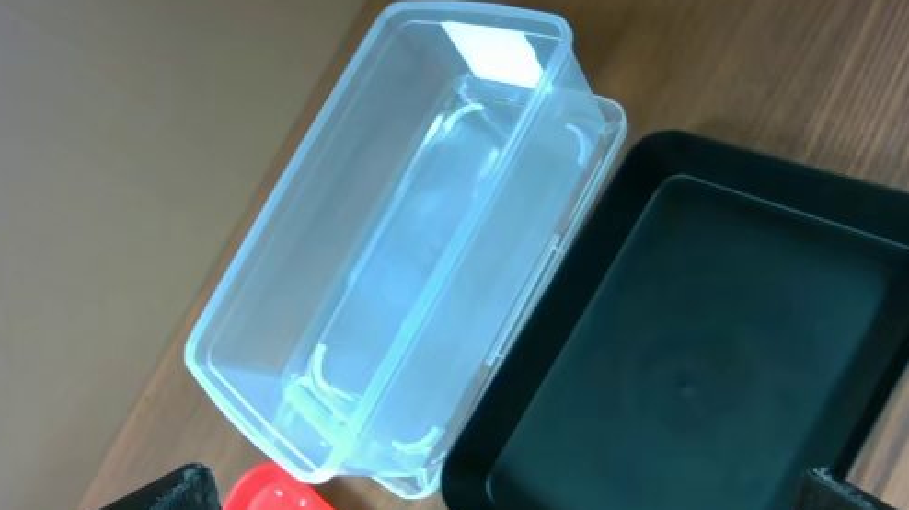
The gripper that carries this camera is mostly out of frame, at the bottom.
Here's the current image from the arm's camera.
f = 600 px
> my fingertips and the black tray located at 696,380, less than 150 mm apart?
Nope.
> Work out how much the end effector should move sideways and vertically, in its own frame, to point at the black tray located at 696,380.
Right by 110 mm and down by 127 mm.
